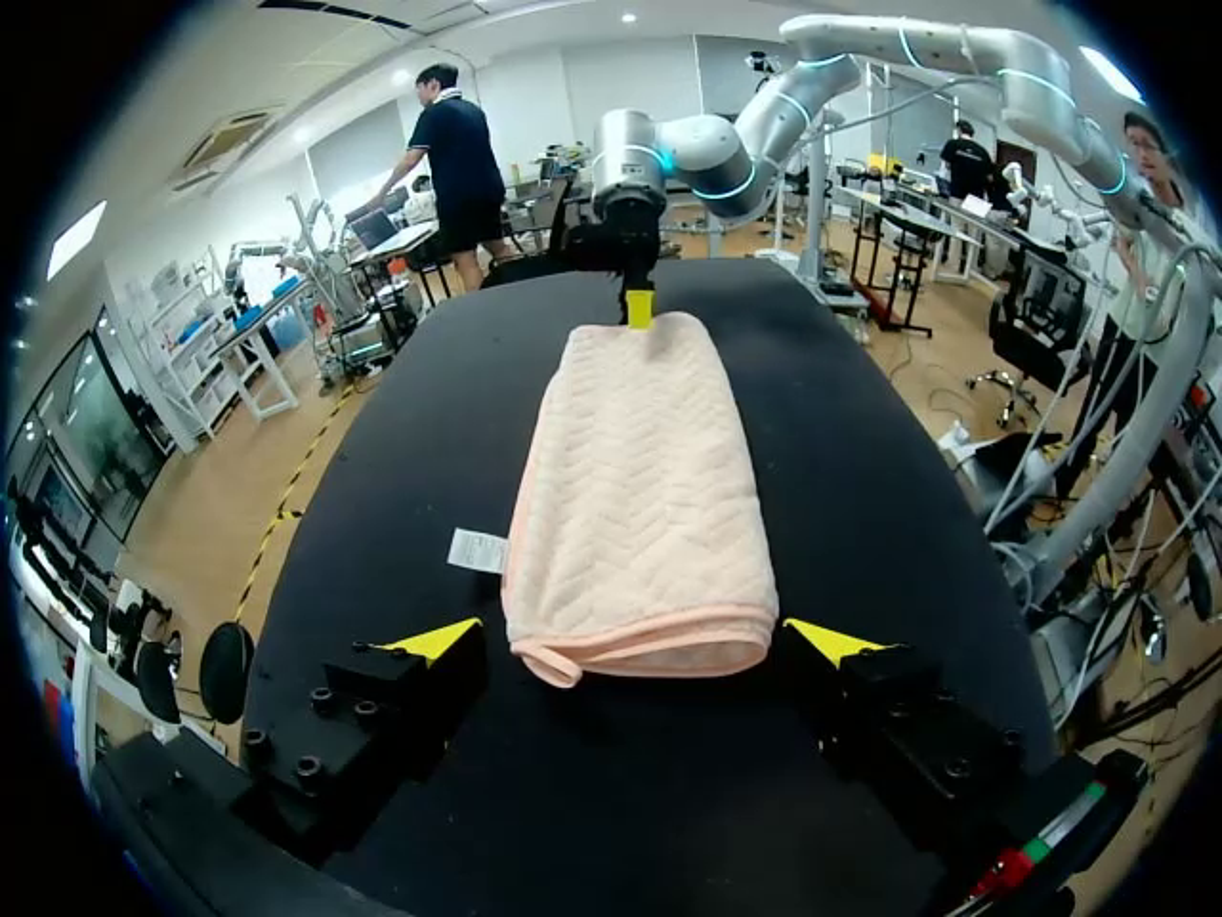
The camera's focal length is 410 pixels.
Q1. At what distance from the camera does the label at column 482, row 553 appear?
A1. 27.5 centimetres.

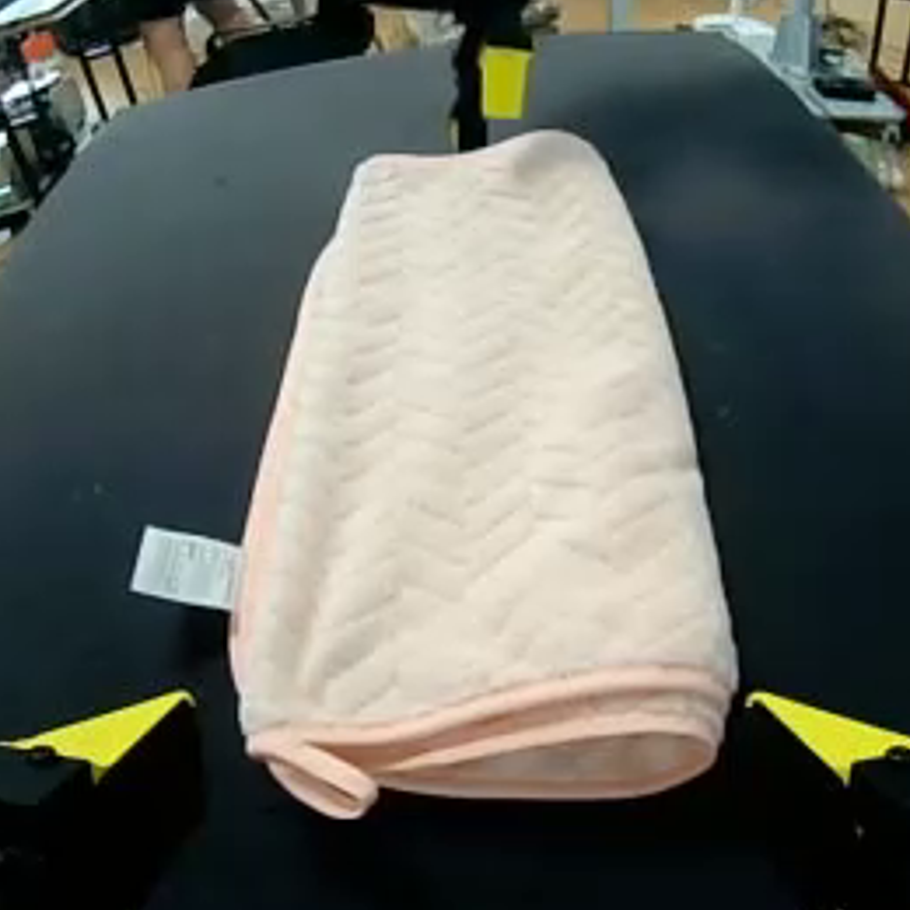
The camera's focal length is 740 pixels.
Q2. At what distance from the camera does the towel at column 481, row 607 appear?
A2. 22.1 centimetres.

